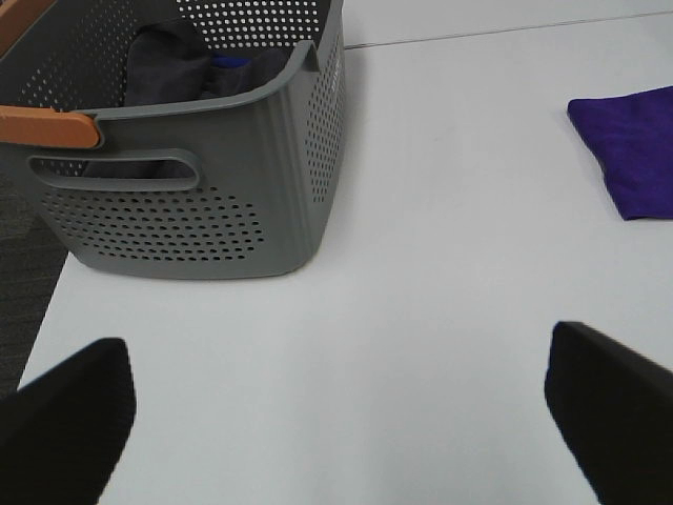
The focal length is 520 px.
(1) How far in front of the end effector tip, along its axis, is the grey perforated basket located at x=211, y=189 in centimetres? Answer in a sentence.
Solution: The grey perforated basket is 22 cm ahead.
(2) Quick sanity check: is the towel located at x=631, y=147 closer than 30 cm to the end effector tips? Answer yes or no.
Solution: no
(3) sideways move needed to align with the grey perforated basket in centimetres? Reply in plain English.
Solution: 8 cm to the left to line up with the grey perforated basket.
